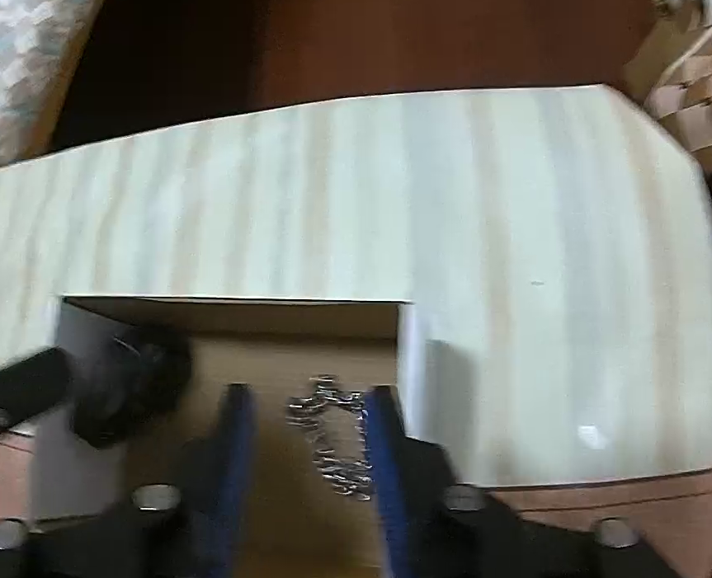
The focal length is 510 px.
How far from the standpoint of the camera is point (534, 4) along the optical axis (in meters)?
0.805

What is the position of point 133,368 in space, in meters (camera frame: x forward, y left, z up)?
(0.233, 0.109, -0.040)

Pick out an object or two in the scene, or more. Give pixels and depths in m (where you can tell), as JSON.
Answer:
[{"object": "strap", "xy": [135, 387], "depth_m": 0.238}, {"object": "chain", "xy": [333, 436]}, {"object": "box", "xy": [294, 559], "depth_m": 0.227}]

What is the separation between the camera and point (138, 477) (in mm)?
260

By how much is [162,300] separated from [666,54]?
25.90 inches

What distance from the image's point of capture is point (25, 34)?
437mm

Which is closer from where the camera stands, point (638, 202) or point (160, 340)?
point (638, 202)

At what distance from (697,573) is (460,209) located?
0.763ft

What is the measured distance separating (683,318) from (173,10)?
1206mm

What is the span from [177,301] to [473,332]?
0.138 meters

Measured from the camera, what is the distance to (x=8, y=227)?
0.347 metres

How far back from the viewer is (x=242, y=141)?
0.307 metres

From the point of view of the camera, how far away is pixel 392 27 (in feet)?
2.813

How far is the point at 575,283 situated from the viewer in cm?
23.4

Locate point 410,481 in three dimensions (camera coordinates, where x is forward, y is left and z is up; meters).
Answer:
(0.091, -0.011, -0.036)

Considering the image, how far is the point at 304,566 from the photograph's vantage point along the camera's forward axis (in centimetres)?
21.8

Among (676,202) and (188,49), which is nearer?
(676,202)

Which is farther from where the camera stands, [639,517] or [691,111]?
[691,111]
